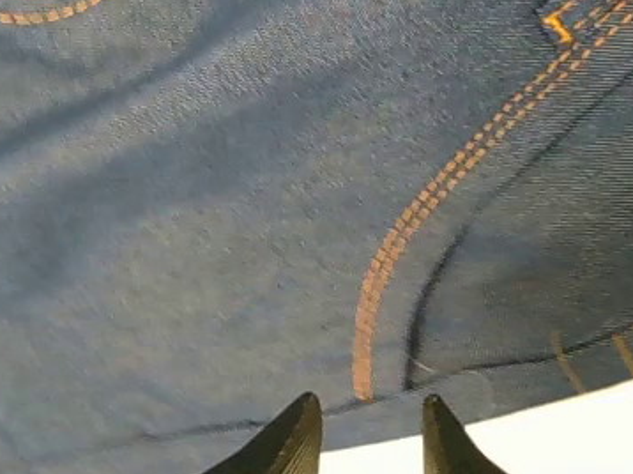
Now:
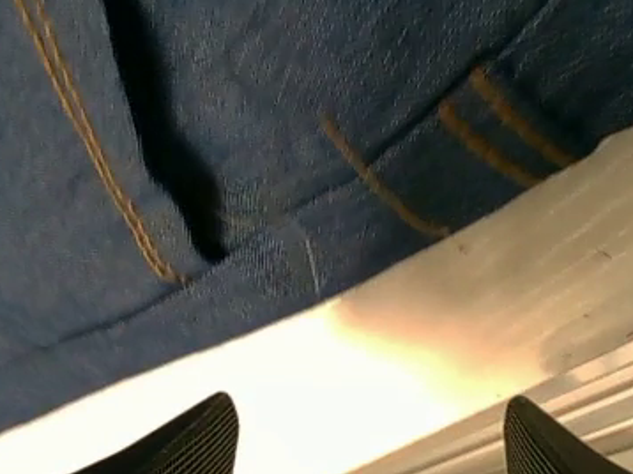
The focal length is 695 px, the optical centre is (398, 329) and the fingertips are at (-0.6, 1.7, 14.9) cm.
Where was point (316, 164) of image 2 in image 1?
[515, 349]
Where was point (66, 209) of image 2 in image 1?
[302, 341]
